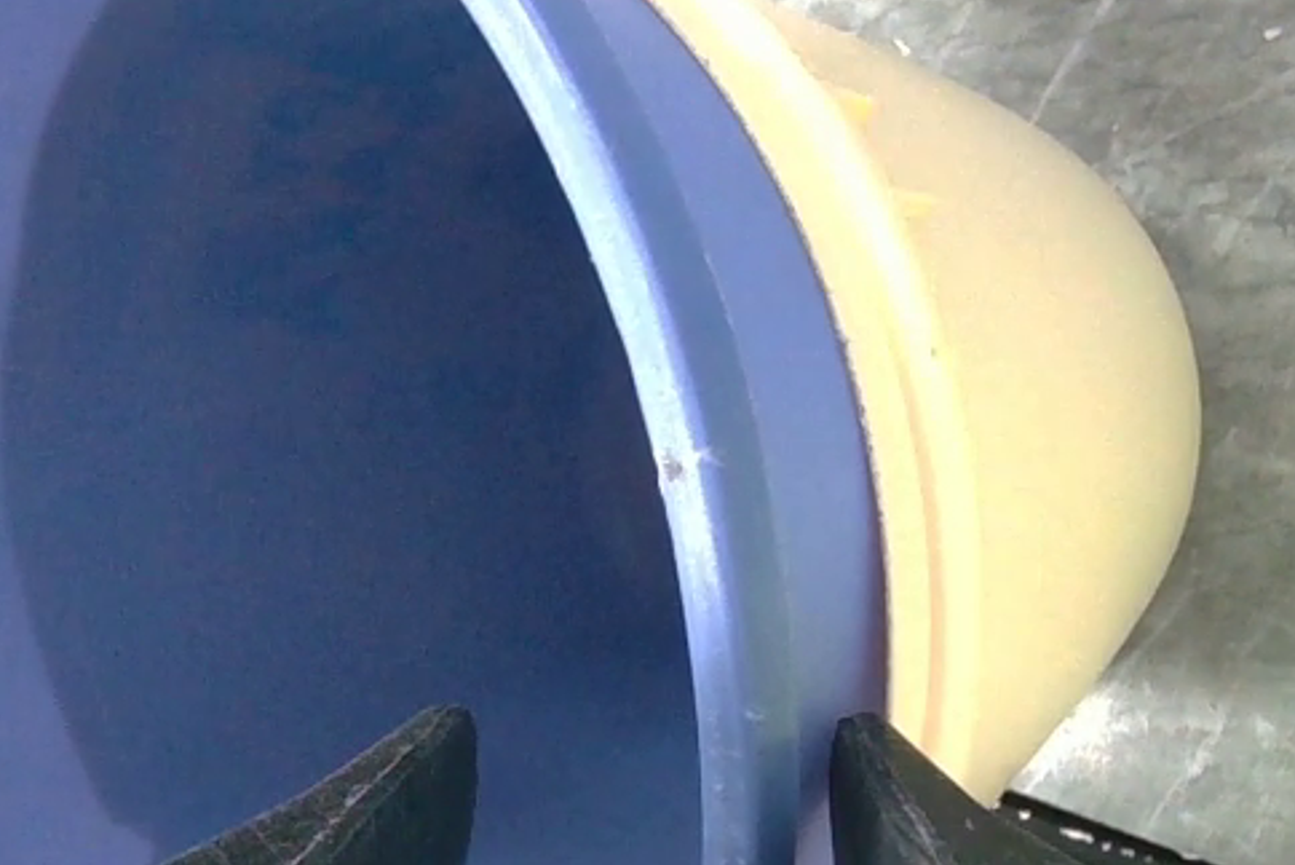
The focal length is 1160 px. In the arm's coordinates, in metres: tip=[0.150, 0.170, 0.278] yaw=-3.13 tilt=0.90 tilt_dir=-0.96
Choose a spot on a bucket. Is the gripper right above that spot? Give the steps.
Bucket: at (576, 378)
Going straight down, the gripper lands at: (1176, 528)
Gap right in the image: about -0.118 m
Gap up in the image: about 0.045 m
Image right, in the arm's axes = (cos(yaw), sin(yaw)) = (cos(-3.13), sin(-3.13)) = (-1.000, -0.012)
Image up, in the arm's axes = (-sin(yaw), cos(yaw)) = (0.012, -1.000)
Move = gap right * image right + gap up * image up = -0.118 * (-1.000, -0.012) + 0.045 * (0.012, -1.000) = (0.119, -0.044) m
Goal = tip + move = (0.150, 0.170) + (0.119, -0.044) = (0.269, 0.126) m
Distance to move = sqrt(0.119^2 + (-0.044)^2) = 0.127 m
Lined up (within 0.02 m)? 0.127 >= 0.02, so no
